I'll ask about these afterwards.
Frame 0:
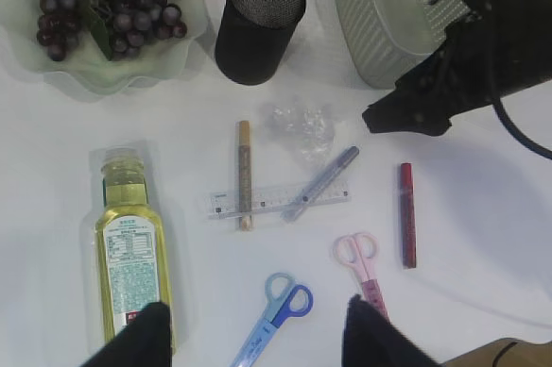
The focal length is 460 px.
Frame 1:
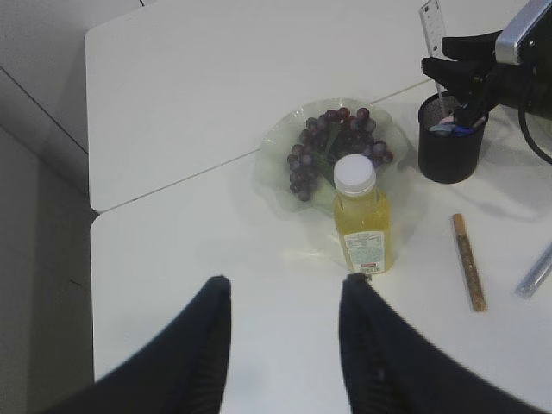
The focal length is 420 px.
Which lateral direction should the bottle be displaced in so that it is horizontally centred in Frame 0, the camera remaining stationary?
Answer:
Right
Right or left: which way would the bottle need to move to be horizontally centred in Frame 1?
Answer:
Left
